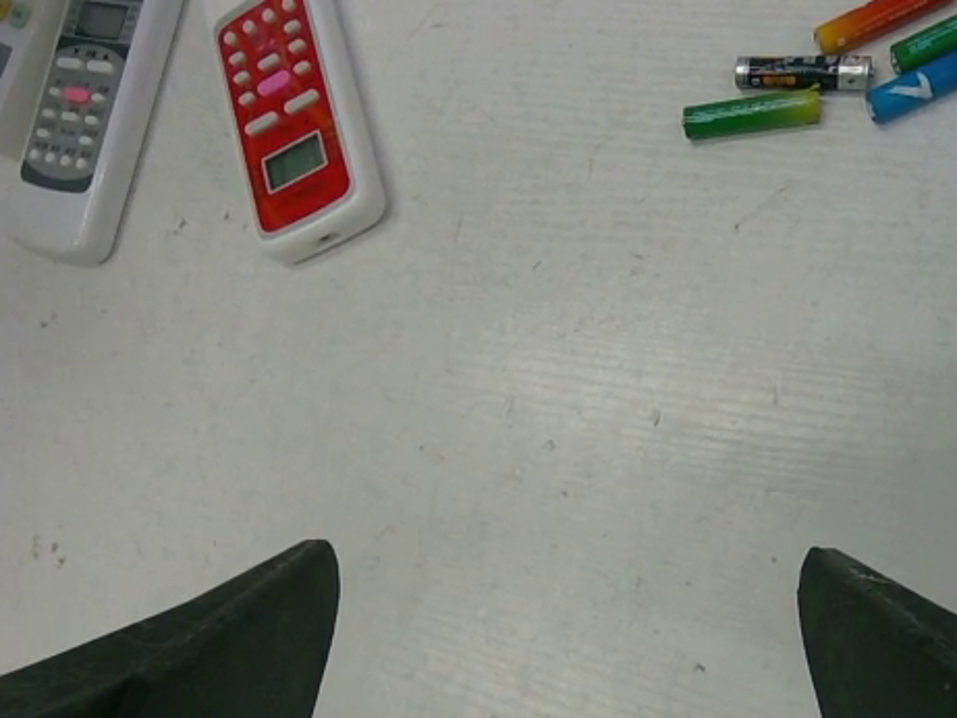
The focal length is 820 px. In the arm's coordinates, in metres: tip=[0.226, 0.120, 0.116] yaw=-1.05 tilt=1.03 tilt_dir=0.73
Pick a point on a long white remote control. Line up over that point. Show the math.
Long white remote control: pixel (121, 17)
Spot straight below the gripper: (694, 564)
Error right in the image ≈ -0.238 m
Error up in the image ≈ 0.231 m
Image right, in the arm's axes = (cos(yaw), sin(yaw)) = (cos(-1.05), sin(-1.05)) = (0.498, -0.867)
Image up, in the arm's axes = (-sin(yaw), cos(yaw)) = (0.867, 0.498)
Move = error right · image right + error up · image up = -0.238 · (0.498, -0.867) + 0.231 · (0.867, 0.498) = (0.082, 0.321) m
Target = tip + move = (0.226, 0.120) + (0.082, 0.321) = (0.308, 0.441) m
Distance to move = √(0.082² + 0.321²) = 0.331 m
Lined up already (within 0.02 m)? 0.331 ≥ 0.02, so no
